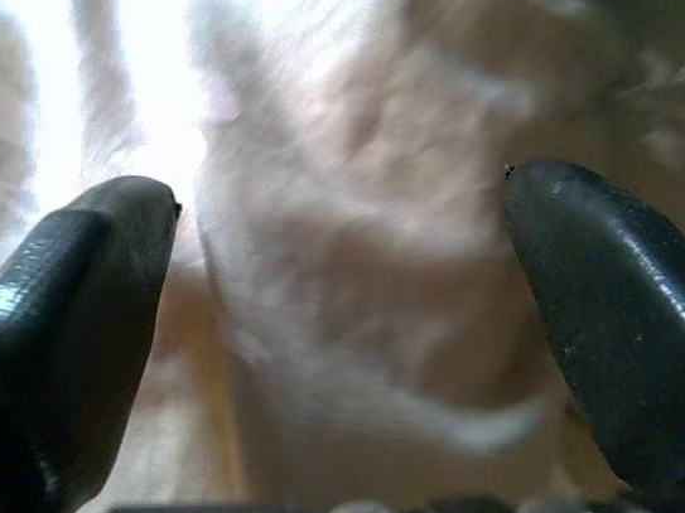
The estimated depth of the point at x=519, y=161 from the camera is 4.5in.
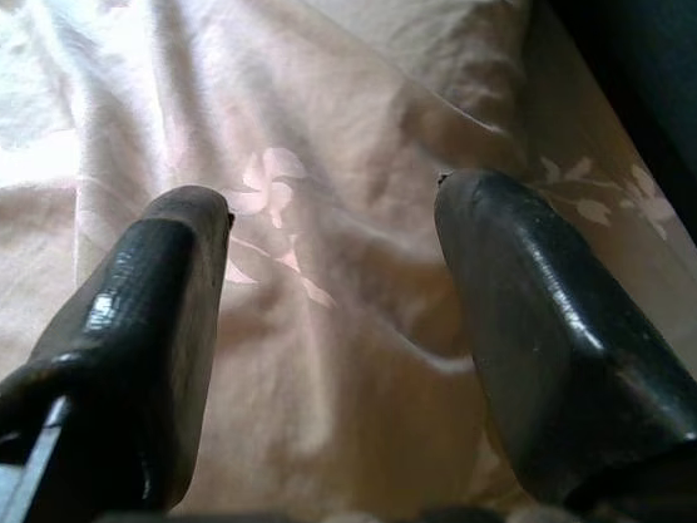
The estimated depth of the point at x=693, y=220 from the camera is 11.5in.
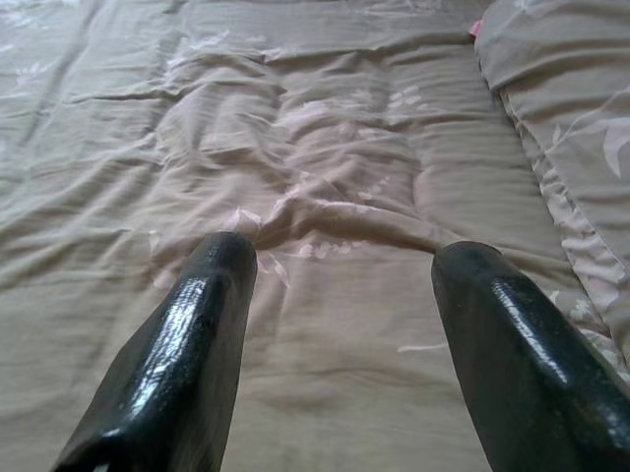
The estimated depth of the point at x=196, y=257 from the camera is 3.3in.
